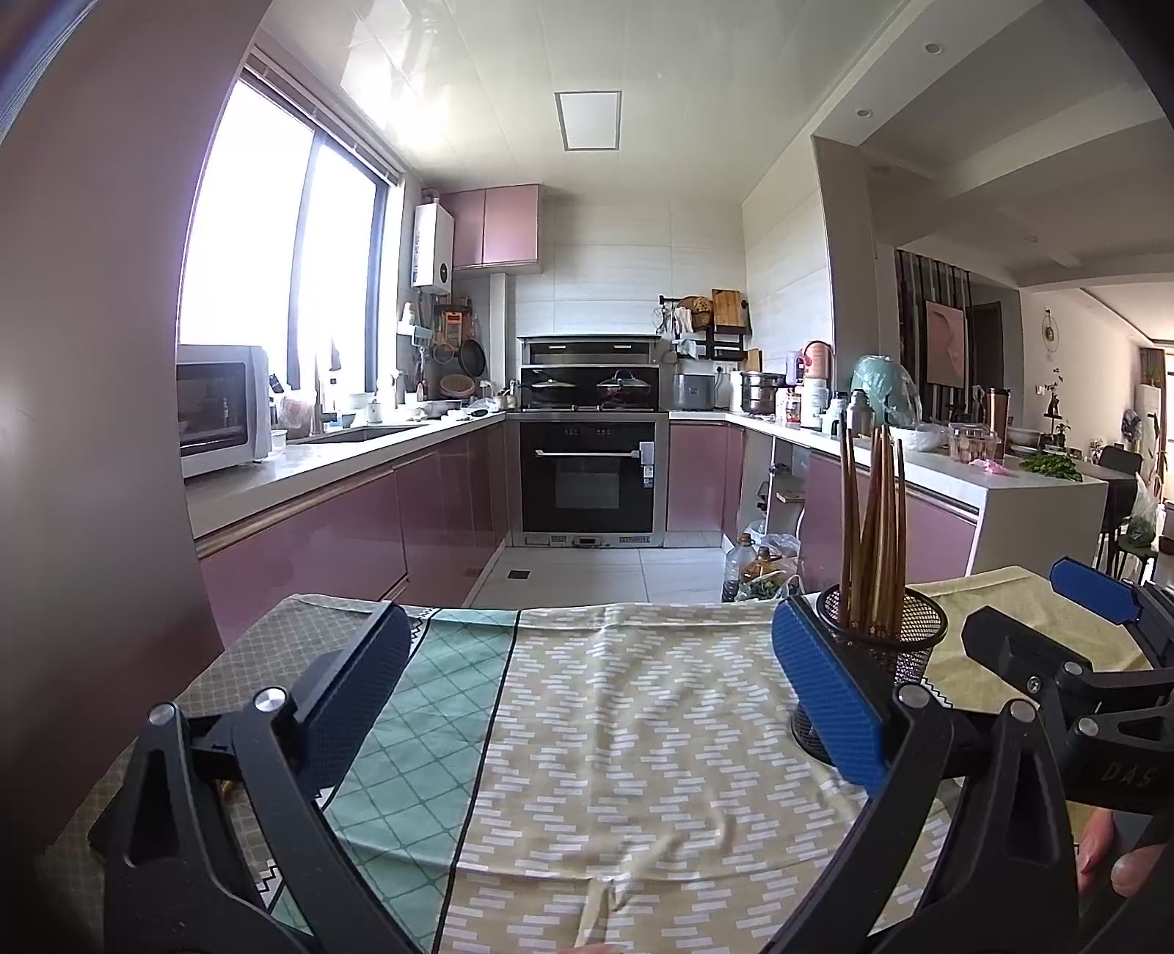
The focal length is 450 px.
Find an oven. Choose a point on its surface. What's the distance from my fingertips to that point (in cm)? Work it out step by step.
Where the fingertips would meet: at (589, 592), depth ~ 13.1 cm
Oven: at (595, 478), depth ~ 256.4 cm
Forward = object depth - fingertip depth = 256.4 - 13.1 = 243.3 cm
Right of the fingertips ~ 2.9 cm
Down from the fingertips ~ -1.6 cm
Total distance = sqrt(forward**2 + right**2 + down**2) = sqrt(243.3**2 + 2.9**2 + (-1.6)**2) = 243.3 cm
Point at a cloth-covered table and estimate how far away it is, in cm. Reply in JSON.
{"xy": [624, 771], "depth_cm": 23.1}
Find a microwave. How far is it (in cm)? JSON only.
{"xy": [217, 412], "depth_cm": 65.3}
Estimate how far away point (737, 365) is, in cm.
290.8
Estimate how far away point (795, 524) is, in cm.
172.9
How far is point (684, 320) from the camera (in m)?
2.836
